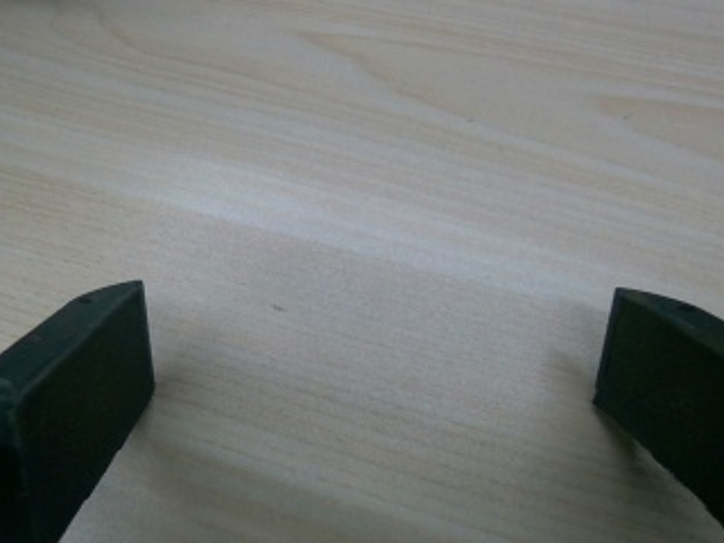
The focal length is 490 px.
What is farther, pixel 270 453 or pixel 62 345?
pixel 270 453

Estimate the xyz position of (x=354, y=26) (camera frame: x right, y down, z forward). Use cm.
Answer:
(-0.4, -10.1, 20.1)

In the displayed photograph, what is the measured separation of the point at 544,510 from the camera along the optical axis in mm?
117

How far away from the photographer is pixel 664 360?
0.08 meters

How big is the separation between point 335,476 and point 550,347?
6.7cm

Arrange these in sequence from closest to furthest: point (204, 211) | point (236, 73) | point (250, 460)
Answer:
1. point (250, 460)
2. point (204, 211)
3. point (236, 73)

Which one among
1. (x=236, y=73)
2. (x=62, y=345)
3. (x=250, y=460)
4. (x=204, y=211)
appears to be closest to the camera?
(x=62, y=345)

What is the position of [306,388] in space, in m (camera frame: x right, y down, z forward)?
(-0.015, 0.030, 0.127)

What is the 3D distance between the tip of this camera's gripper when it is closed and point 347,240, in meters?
0.04

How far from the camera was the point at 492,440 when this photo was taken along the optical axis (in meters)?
0.12

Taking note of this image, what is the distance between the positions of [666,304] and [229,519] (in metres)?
0.10

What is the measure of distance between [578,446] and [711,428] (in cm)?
5.2

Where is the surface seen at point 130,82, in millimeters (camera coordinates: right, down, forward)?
(-87, -71, 179)

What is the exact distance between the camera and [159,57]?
7.33 inches

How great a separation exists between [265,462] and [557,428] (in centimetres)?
7.3

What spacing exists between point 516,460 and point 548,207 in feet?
0.26

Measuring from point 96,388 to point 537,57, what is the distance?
19.5 cm

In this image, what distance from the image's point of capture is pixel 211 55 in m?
0.19

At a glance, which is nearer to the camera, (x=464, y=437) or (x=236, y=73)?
(x=464, y=437)

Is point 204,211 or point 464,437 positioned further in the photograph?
point 204,211

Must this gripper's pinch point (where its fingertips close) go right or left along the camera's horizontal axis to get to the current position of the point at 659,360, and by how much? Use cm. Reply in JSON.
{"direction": "right", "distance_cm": 4.9}

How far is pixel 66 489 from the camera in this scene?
64mm

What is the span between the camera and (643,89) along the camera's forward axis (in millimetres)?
191

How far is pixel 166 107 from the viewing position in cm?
17.3

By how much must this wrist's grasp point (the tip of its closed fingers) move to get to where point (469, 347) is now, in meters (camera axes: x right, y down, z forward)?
(0.028, 0.014, 0.023)

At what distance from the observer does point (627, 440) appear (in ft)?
0.41

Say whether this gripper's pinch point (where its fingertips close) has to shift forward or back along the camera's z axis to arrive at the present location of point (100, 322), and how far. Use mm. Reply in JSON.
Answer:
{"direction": "back", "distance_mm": 41}
